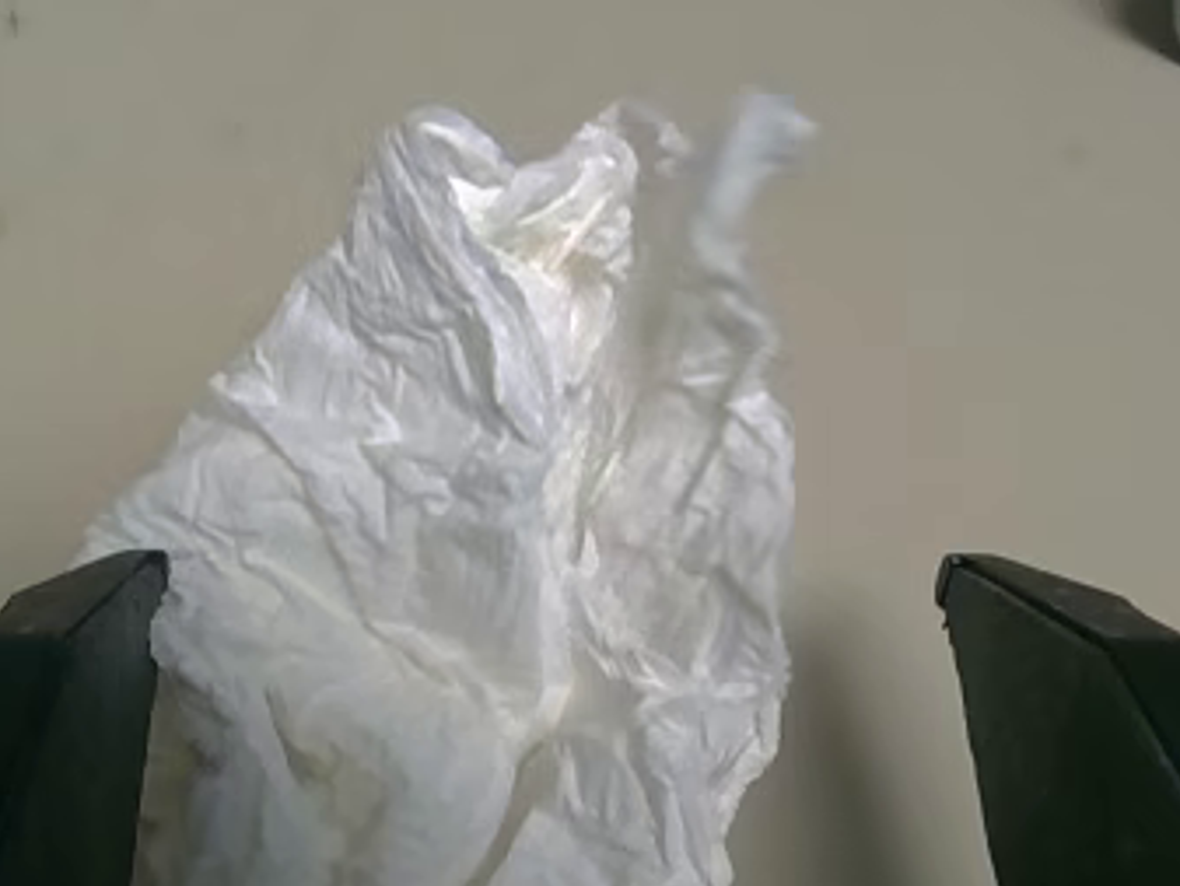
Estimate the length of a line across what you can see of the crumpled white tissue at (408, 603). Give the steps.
Real span ~ 5.5 cm
Opposite edges: (168, 594), (780, 617)
Span in pixels = sqrt((780 - 168)**2 + (617 - 594)**2) = 612 px
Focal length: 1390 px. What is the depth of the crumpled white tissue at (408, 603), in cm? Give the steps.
Distance = focal length * real span / span in pixels = 1390 * 5.5 / 612 = 12.5 cm
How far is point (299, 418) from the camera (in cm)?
13.0
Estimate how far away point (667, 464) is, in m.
0.13
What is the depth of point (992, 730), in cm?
11.4
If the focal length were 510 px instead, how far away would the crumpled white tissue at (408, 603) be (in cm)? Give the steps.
Distance = focal length * real span / span in pixels = 510 * 5.5 / 612 = 4.6 cm
